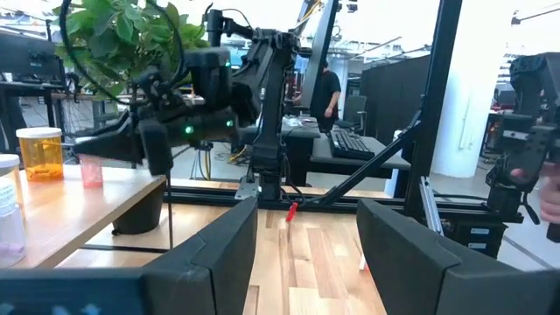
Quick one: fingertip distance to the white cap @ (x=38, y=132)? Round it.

Approx. 0.41 m

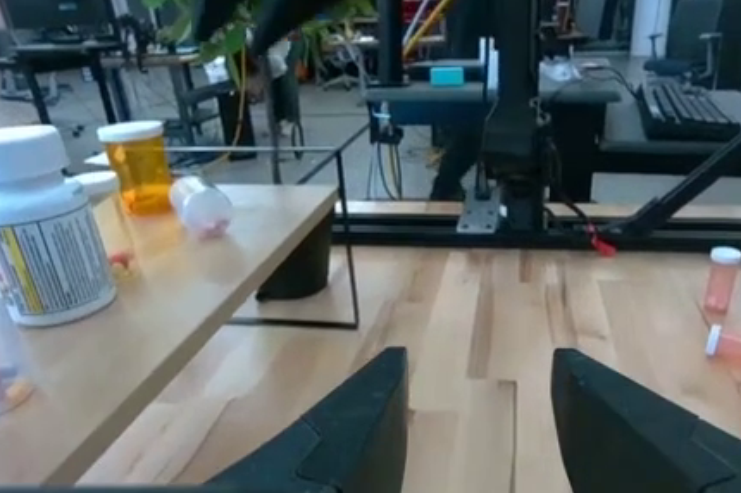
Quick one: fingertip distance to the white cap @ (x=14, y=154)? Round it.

Approx. 0.25 m

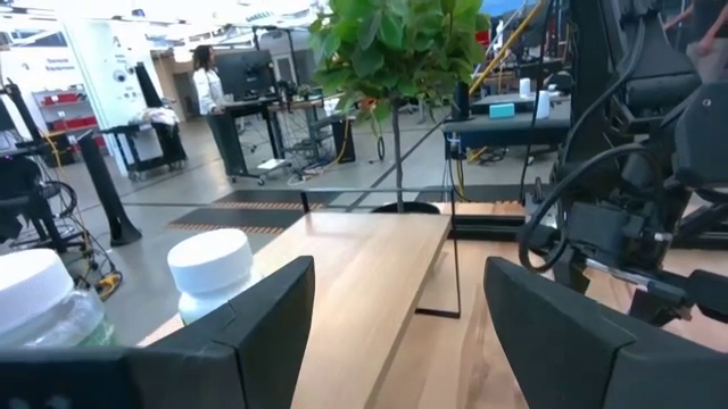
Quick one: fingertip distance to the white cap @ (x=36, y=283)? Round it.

Approx. 0.15 m

